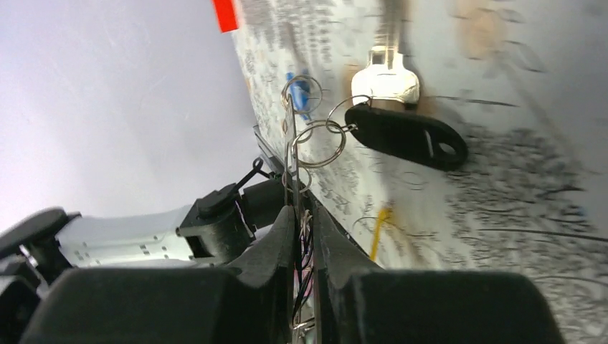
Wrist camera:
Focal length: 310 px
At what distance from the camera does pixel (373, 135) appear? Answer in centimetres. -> 12.9 cm
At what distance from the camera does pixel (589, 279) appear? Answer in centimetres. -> 7.2 cm
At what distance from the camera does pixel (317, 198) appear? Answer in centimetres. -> 32.0 cm
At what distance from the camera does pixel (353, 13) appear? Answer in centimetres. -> 13.2 cm
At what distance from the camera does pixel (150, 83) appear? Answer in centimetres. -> 62.6 cm
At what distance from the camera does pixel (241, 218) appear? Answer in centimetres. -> 41.2 cm
